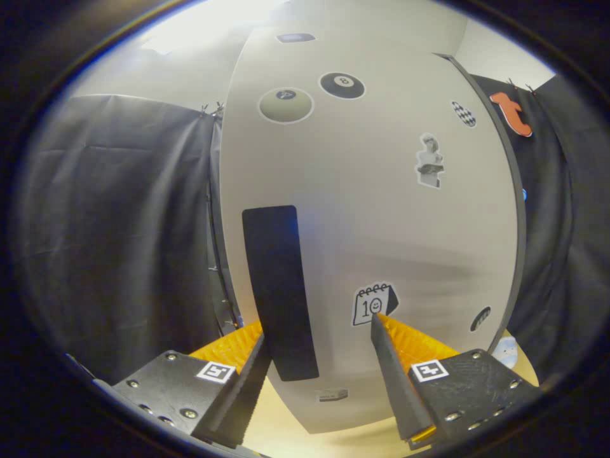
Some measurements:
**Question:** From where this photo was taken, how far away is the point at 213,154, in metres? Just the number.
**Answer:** 0.914

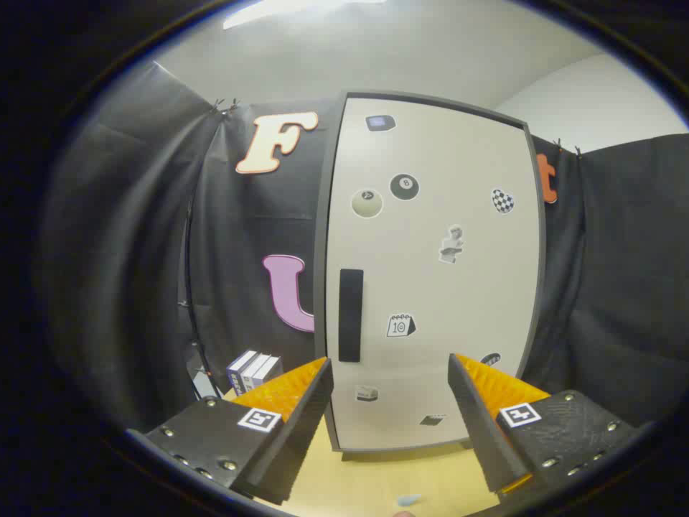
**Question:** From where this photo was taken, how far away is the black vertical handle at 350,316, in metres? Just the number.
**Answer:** 0.304

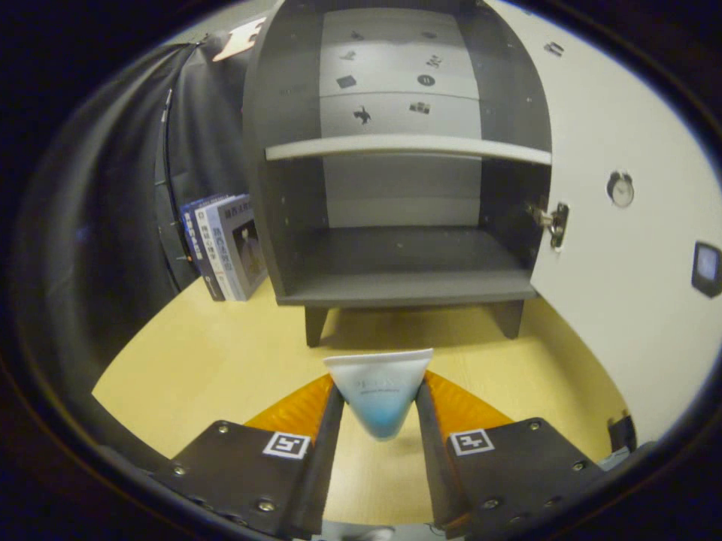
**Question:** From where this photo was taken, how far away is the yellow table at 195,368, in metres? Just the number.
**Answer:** 0.337

